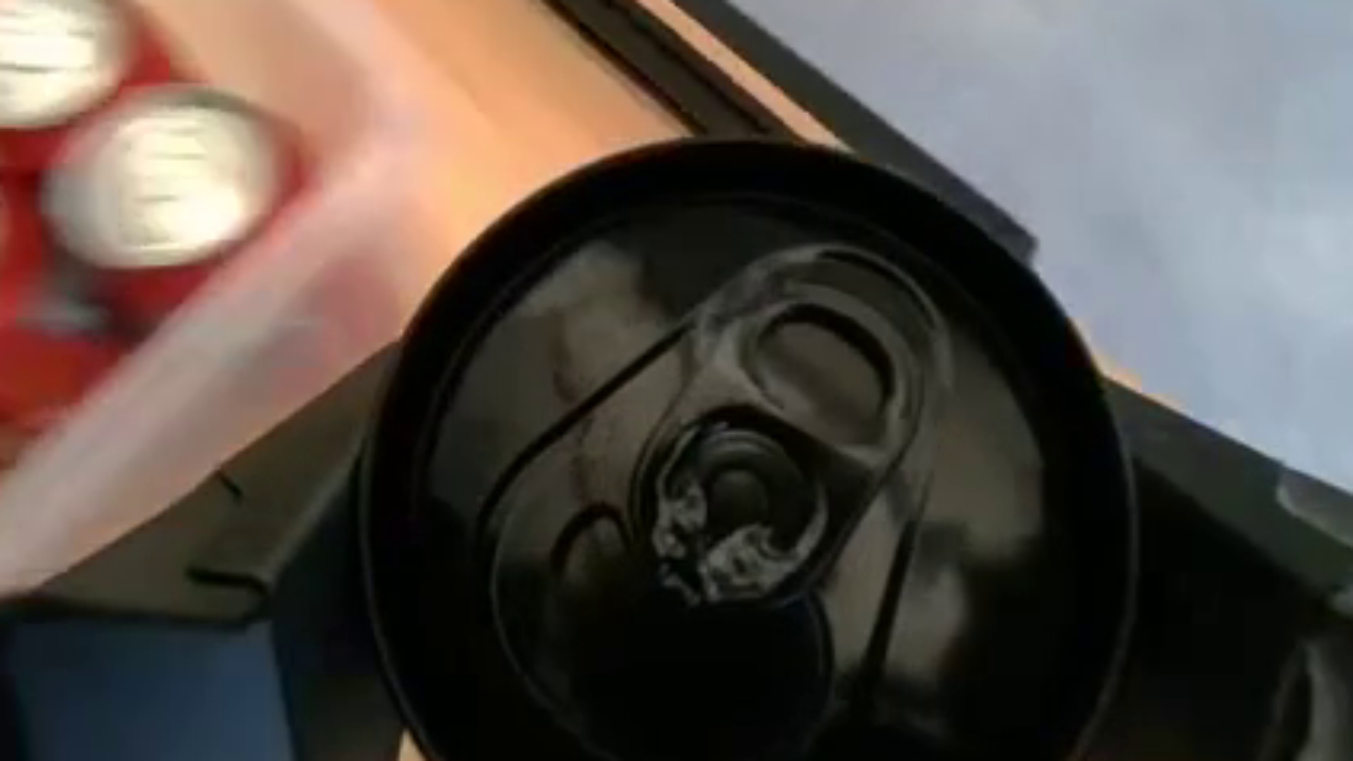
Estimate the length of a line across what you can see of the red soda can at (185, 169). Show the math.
True span ≈ 5.8 cm
Edge pixels: (83, 260), (253, 110)
Span in the image = √((253 − 83)² + (260 − 110)²) = 227 px
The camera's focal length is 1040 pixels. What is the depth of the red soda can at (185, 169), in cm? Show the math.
Depth = focal length × true span ÷ span in the image = 1040 × 5.8 ÷ 227 = 26.6 cm
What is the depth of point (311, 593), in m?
0.059
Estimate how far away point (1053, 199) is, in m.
1.299
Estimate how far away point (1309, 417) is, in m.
1.169
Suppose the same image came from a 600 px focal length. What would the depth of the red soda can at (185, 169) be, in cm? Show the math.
Depth = focal length × true span ÷ span in the image = 600 × 5.8 ÷ 227 = 15.3 cm
